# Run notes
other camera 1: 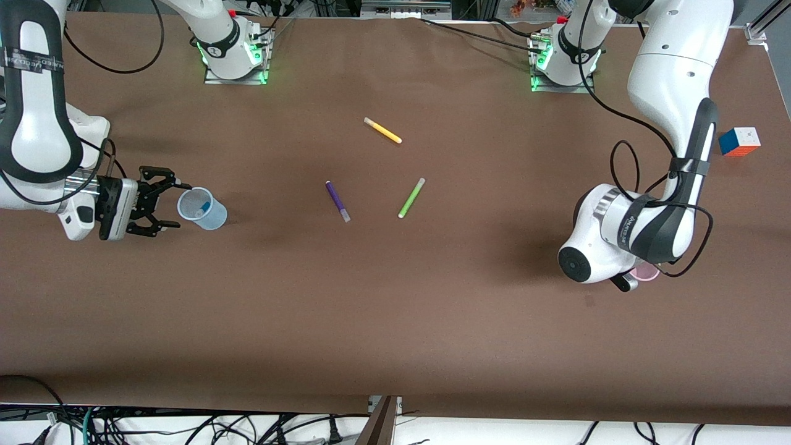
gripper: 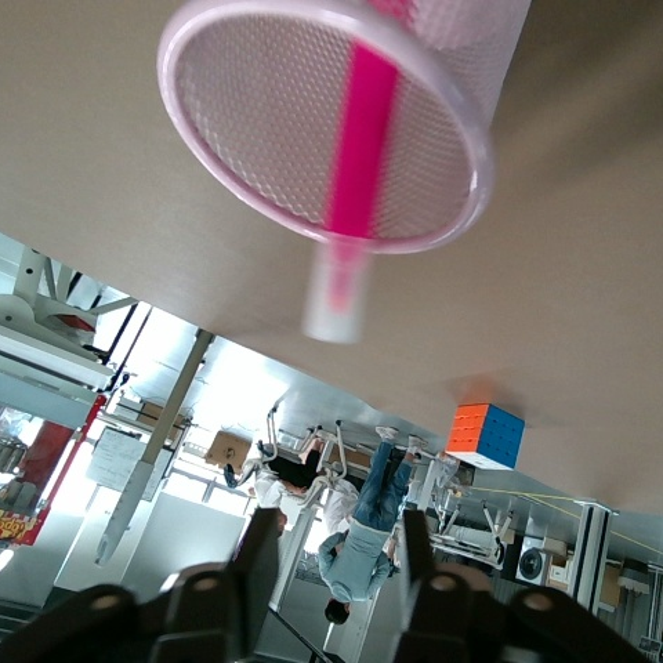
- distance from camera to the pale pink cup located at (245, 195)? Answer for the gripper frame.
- The pale pink cup located at (245, 195) appears at a camera distance of 0.17 m.
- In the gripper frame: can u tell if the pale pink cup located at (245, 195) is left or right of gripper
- To line up with the pale pink cup located at (245, 195), the gripper must shift left.
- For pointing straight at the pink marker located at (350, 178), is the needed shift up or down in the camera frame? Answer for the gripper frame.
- In the wrist camera image, pointing straight at the pink marker located at (350, 178) requires the gripper to move up.
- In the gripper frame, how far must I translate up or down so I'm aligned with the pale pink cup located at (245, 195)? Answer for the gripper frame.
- The TCP, moving up or down in the tool frame to center on the pale pink cup located at (245, 195), needs to go 0.11 m up.
